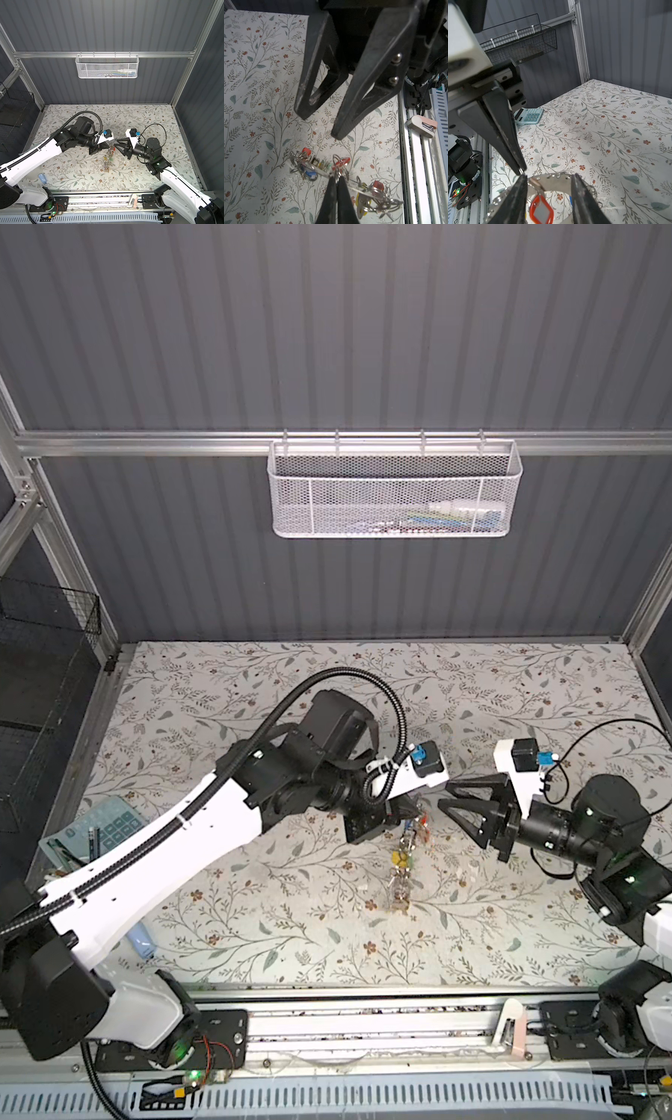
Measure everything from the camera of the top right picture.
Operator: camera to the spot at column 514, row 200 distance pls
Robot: The camera is 66 millimeters from the spot at column 514, row 200.
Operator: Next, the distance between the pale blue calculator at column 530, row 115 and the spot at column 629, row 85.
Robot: About 532 millimeters apart.
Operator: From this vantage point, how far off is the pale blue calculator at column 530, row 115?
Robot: Around 652 millimeters.
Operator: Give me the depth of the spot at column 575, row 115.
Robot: I'd estimate 587 millimeters.
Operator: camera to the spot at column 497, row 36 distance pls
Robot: Around 574 millimeters.
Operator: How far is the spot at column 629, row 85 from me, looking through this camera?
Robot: The spot at column 629, row 85 sits about 673 millimeters away.
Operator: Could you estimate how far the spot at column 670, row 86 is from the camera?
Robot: About 525 millimeters.
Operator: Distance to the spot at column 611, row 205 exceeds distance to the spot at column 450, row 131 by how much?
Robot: The spot at column 611, row 205 is farther by 158 millimeters.
